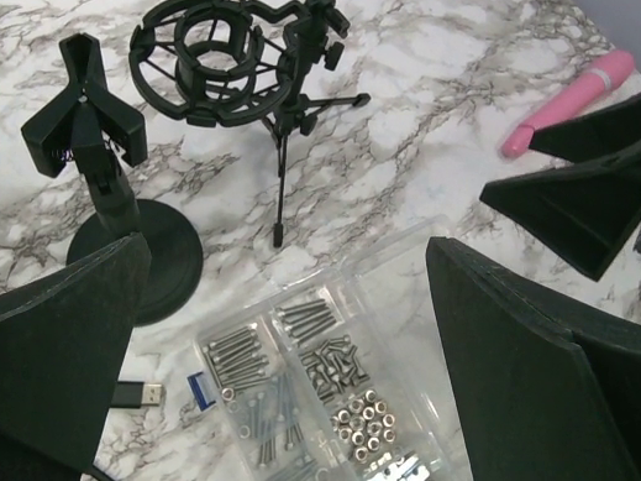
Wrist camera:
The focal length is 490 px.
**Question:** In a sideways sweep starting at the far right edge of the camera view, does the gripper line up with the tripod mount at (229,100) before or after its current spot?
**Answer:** After.

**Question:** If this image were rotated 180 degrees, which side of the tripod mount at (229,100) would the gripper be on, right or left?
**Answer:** Left.

